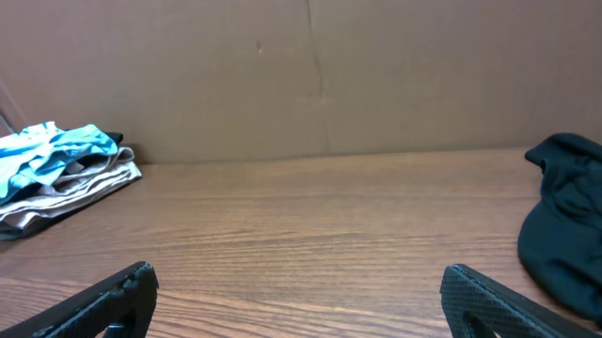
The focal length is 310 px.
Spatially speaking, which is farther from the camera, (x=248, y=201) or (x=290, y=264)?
(x=248, y=201)

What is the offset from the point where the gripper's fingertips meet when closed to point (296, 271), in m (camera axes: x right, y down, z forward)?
(-0.001, 0.088, 0.265)

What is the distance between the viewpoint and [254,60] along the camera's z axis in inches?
22.61

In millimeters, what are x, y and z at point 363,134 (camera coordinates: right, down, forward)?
(131, -66, 613)

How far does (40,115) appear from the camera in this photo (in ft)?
2.532

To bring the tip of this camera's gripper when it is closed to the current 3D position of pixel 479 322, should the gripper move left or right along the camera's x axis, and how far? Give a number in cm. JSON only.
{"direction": "right", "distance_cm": 4.8}

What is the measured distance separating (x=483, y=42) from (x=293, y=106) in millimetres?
341

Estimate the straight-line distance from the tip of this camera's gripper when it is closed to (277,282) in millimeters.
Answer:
272

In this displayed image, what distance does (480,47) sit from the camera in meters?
0.492

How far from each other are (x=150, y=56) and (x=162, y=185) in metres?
0.265

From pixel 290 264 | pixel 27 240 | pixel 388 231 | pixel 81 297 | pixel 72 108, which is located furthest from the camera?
pixel 72 108

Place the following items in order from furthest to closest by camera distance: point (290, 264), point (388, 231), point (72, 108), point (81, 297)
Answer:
point (72, 108) → point (388, 231) → point (290, 264) → point (81, 297)

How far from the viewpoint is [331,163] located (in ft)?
2.020

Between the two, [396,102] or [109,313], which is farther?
[396,102]

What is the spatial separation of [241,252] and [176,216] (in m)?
0.177

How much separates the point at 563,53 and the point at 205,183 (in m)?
0.660

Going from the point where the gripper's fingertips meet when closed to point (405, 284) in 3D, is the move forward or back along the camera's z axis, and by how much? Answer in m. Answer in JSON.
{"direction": "forward", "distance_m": 0.222}

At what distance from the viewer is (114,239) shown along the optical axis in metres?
0.483

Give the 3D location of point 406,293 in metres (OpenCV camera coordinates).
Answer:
(0.110, 0.128, 0.308)

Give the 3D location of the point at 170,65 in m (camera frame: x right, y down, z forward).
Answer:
(-0.259, -0.208, 0.616)

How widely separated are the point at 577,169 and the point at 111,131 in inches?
35.66

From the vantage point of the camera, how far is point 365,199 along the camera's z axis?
0.477 metres

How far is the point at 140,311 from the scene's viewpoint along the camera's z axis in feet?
0.284

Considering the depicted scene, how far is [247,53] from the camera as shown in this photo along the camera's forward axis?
1.870 ft

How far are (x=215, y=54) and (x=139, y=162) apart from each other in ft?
1.243

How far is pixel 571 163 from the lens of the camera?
44.0 centimetres
